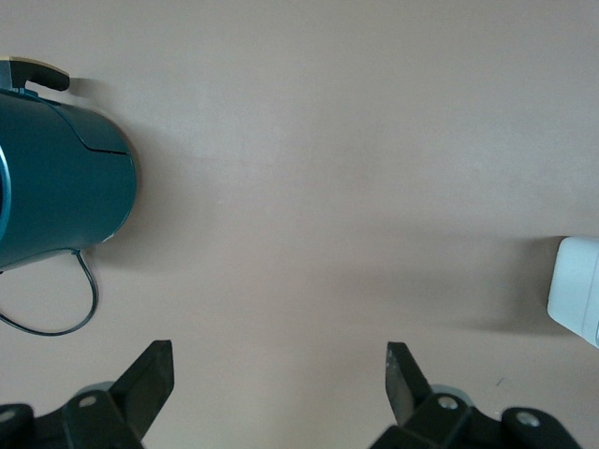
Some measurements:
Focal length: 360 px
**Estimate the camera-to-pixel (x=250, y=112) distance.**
0.577 m.

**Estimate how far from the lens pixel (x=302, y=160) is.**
0.585 m.

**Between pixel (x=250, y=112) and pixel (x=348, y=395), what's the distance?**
0.511 m.

